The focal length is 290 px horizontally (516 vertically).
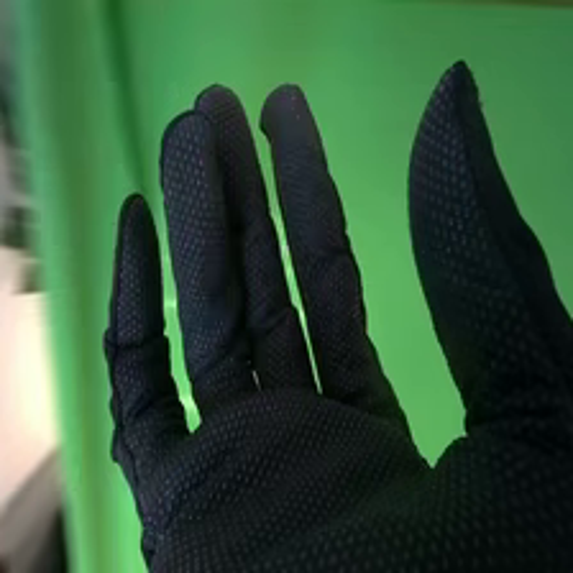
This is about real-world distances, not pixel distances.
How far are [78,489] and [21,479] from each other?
9.345 ft

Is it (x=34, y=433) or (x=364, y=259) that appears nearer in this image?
(x=364, y=259)

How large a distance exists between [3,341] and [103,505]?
2668 millimetres

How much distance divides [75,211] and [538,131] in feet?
3.737

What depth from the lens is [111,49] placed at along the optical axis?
2.225ft

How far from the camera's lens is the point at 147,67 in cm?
68.8

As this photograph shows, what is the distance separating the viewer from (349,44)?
0.654 meters

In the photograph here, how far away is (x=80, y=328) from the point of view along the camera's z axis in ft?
2.562

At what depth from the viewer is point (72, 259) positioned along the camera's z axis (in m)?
0.757

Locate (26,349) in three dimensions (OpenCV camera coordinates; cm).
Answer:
(-254.9, 35.5, 278.4)

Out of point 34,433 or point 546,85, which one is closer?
point 546,85

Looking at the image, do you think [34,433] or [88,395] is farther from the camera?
[34,433]

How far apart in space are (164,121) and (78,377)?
473 mm

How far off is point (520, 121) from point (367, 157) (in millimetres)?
360

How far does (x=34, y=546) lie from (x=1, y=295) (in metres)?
1.445

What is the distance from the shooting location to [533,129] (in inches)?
26.26

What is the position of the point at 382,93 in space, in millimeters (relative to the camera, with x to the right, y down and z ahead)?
(212, -244, 654)

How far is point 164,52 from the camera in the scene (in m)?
0.683

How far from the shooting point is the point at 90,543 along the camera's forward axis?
84.1cm

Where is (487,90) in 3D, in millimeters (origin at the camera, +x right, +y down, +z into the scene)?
(453, -249, 655)

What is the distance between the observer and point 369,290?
0.704 meters
